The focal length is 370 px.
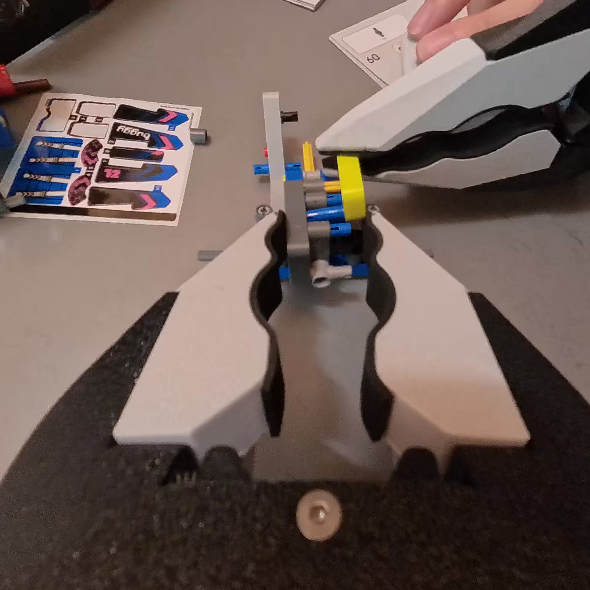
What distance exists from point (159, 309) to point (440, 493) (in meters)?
0.069

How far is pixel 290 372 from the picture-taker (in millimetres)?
161

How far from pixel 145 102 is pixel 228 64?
57 mm

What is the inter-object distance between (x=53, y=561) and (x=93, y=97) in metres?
0.225

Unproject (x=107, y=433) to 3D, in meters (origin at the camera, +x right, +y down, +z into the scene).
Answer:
(-0.031, 0.023, 0.069)

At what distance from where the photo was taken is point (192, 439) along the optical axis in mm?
67

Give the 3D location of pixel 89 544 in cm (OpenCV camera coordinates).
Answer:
(-2.5, 3.1, 5.3)

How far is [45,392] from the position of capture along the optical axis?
155 millimetres

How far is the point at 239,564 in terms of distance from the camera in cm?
5.0

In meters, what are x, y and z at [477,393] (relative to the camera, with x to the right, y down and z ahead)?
(0.035, 0.018, 0.070)

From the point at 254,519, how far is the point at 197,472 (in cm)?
2.1

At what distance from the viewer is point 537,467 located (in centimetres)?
6.0

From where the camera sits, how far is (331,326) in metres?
0.169

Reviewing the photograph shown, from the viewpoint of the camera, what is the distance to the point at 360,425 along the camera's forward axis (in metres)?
0.155

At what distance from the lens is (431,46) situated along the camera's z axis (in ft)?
0.423

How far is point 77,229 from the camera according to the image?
0.179 metres

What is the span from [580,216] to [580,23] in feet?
0.409

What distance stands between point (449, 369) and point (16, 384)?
0.159 metres
